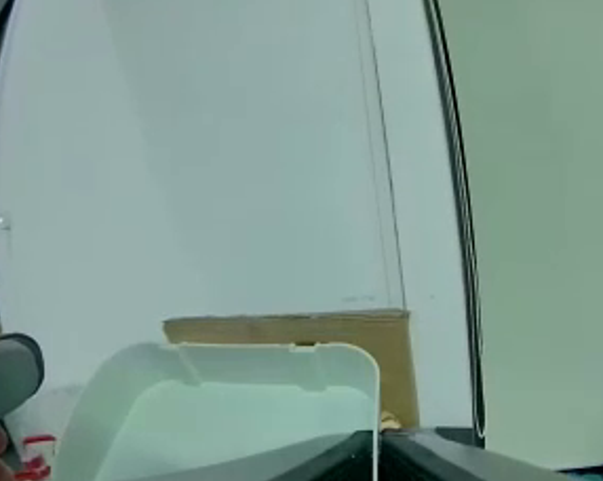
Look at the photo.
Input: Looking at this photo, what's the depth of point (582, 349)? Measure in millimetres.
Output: 491mm.
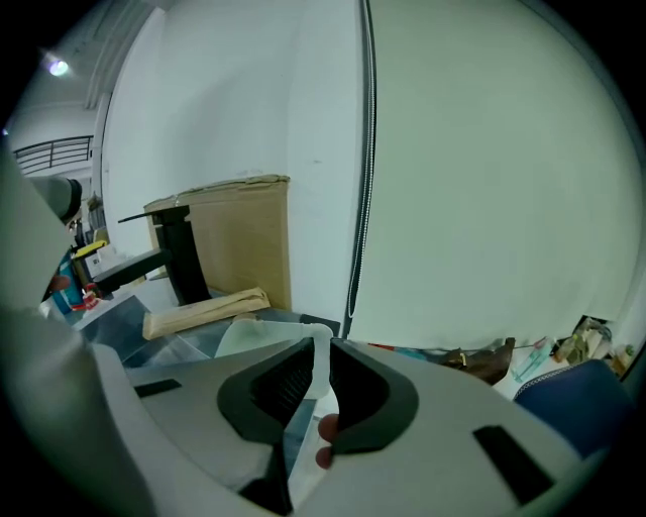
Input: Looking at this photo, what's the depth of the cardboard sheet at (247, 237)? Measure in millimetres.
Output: 229mm.
